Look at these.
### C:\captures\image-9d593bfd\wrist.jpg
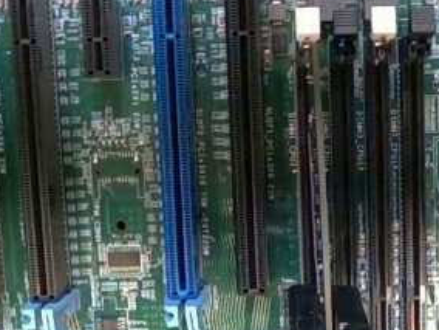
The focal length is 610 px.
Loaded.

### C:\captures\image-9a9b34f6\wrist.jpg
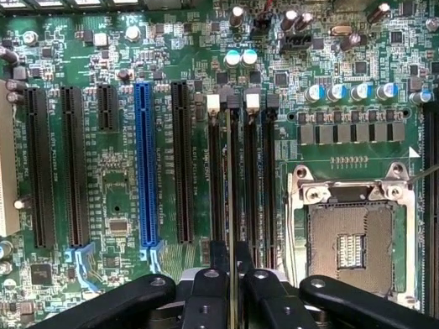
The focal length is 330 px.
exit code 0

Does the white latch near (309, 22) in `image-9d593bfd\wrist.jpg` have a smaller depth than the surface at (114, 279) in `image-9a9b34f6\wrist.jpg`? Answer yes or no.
Yes

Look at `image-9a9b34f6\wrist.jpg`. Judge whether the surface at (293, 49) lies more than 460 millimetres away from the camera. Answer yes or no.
No

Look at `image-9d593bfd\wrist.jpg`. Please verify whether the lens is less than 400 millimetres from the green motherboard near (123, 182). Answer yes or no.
Yes

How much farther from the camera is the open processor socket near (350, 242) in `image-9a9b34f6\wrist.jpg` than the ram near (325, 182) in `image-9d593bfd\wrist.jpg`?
32 millimetres

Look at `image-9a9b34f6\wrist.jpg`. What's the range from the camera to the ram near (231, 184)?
183 millimetres

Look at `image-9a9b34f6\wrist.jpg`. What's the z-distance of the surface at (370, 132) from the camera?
190 millimetres

